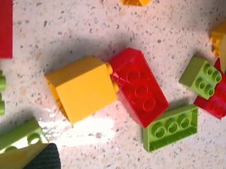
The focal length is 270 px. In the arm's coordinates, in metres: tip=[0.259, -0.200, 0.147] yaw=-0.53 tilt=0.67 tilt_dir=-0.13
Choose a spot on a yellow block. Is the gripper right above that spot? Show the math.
Yellow block: at (81, 89)
Going straight down, the gripper lands at: (54, 80)
Offset right in the image ~ 0.015 m
Offset up in the image ~ -0.008 m
Image right, in the arm's axes = (cos(yaw), sin(yaw)) = (cos(-0.53), sin(-0.53)) = (0.863, -0.506)
Image up, in the arm's axes = (-sin(yaw), cos(yaw)) = (0.506, 0.863)
Move = offset right * image right + offset up * image up = 0.015 * (0.863, -0.506) + (-0.008) * (0.506, 0.863) = (0.009, -0.014) m
New position = tip + move = (0.259, -0.200) + (0.009, -0.014) = (0.268, -0.214) m
Distance to move = sqrt(0.009**2 + (-0.014)**2) = 0.017 m
Lined up (within 0.02 m)? 0.017 < 0.02, so yes
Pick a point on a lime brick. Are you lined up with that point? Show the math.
Lime brick: at (171, 127)
Going straight down, the gripper lands at: (54, 80)
Offset right in the image ~ 0.116 m
Offset up in the image ~ -0.076 m
Image right, in the arm's axes = (cos(yaw), sin(yaw)) = (cos(-0.53), sin(-0.53)) = (0.863, -0.506)
Image up, in the arm's axes = (-sin(yaw), cos(yaw)) = (0.506, 0.863)
Move = offset right * image right + offset up * image up = 0.116 * (0.863, -0.506) + (-0.076) * (0.506, 0.863) = (0.062, -0.124) m
New position = tip + move = (0.259, -0.200) + (0.062, -0.124) = (0.321, -0.324) m
Distance to move = sqrt(0.062**2 + (-0.124)**2) = 0.139 m
Lined up (within 0.02 m)? 0.139 >= 0.02, so no
